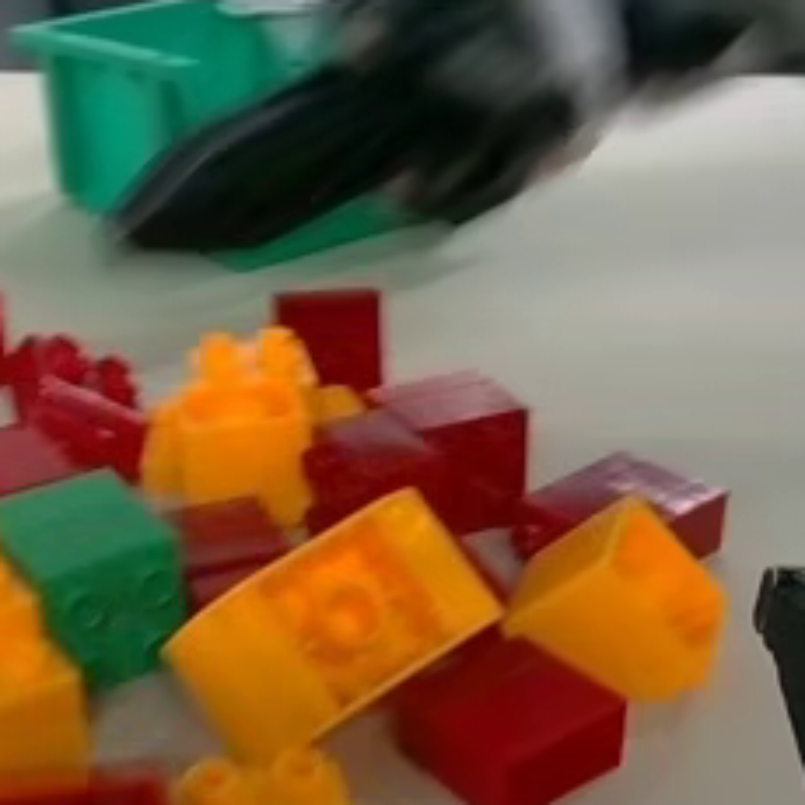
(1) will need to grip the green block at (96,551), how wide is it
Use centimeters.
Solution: Something like 3.0 centimeters.
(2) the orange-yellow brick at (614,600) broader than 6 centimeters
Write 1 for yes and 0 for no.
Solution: 0
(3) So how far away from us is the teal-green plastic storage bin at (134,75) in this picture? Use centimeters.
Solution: I'd estimate 54.3 centimeters.
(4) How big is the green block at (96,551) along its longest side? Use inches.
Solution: Best guess, 1.8 inches.
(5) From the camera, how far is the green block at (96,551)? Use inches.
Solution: Approximately 10.9 inches.
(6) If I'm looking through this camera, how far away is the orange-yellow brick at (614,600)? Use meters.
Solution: About 0.257 meters.
